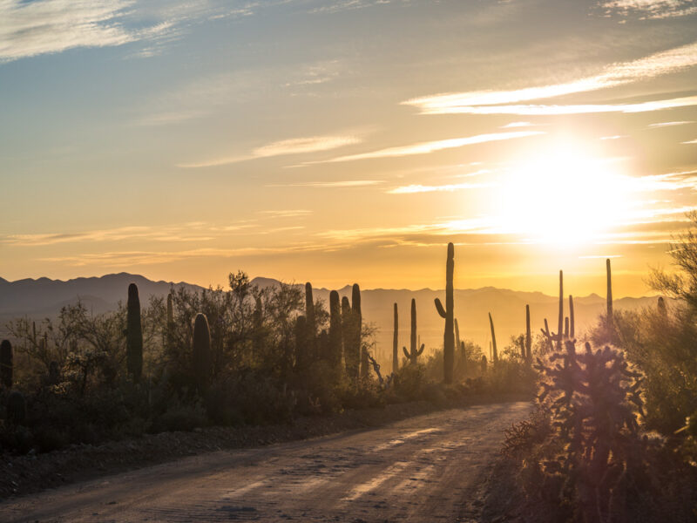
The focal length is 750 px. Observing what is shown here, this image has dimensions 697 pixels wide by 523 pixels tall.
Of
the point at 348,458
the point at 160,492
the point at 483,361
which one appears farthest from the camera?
the point at 483,361

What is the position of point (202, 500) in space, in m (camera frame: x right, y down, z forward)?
(-2.33, 3.82, 11.96)

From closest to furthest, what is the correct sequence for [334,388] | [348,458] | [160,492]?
[160,492]
[348,458]
[334,388]

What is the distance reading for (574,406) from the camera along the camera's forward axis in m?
10.1

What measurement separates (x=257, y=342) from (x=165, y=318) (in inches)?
142

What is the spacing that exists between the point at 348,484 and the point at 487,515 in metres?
3.00

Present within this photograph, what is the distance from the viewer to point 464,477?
1503 cm

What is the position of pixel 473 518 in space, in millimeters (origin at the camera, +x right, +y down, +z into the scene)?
(1936, 3973, 11586)

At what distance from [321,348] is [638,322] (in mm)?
17553

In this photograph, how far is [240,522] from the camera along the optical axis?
10.5m

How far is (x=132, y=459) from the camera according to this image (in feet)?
55.1

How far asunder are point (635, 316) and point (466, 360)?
26106 millimetres

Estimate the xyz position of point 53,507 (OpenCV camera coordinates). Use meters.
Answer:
(-4.72, 3.94, 11.98)

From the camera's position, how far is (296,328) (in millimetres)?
29094

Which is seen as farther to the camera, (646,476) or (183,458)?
(183,458)

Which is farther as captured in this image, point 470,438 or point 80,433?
point 470,438

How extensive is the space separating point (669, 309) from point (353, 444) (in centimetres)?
1847

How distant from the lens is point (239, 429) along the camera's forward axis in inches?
837

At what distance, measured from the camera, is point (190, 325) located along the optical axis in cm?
2605

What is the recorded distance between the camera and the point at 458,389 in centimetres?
4391

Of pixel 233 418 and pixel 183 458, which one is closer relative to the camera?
pixel 183 458

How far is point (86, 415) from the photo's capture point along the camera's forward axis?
1884cm

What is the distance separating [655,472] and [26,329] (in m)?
26.2
